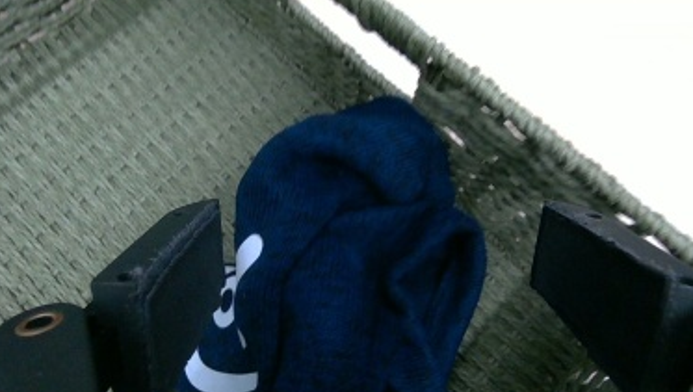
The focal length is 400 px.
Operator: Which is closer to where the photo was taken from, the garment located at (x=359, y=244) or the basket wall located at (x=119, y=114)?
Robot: the garment
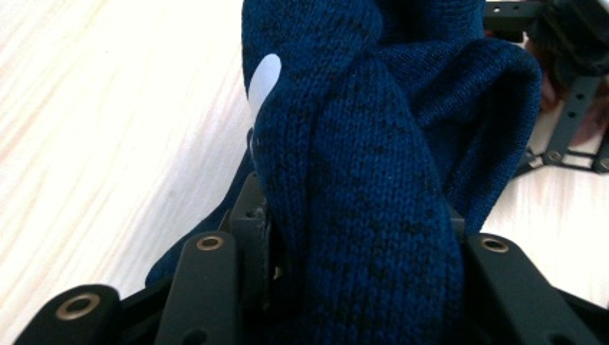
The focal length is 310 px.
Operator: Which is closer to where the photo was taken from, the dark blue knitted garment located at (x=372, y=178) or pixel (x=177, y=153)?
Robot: the dark blue knitted garment located at (x=372, y=178)
